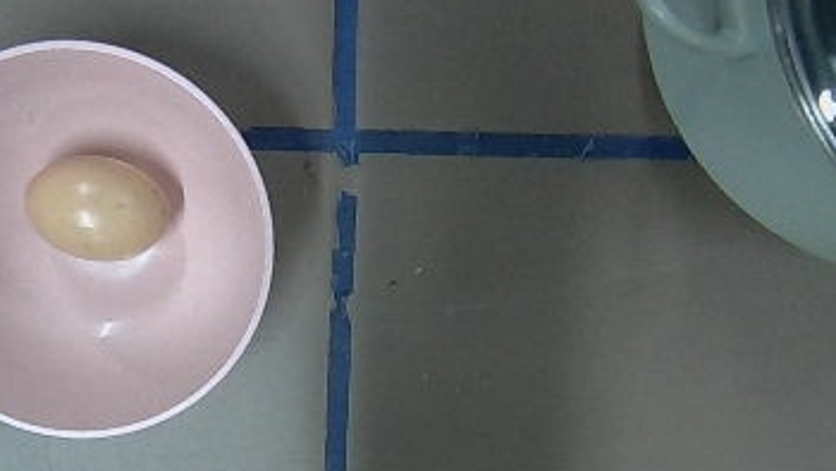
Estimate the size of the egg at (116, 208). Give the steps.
Physical span: about 6.0 cm
Edge pixels: (25, 208), (170, 208)
Span in the image = 170 - 25 = 145 px
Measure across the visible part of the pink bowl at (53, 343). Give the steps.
Physical span: about 15.2 cm
Edge pixels: (74, 41), (74, 436)
Span in the image = 436 - 41 = 395 px
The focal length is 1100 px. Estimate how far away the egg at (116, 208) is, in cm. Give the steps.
Depth = focal length * physical span / span in the image = 1100 * 6.0 / 145 = 45.5 cm
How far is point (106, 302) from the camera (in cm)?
48.4
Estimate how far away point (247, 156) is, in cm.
41.8
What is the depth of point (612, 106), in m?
0.472
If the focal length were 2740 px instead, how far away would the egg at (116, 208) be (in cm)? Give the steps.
Depth = focal length * physical span / span in the image = 2740 * 6.0 / 145 = 113.4 cm
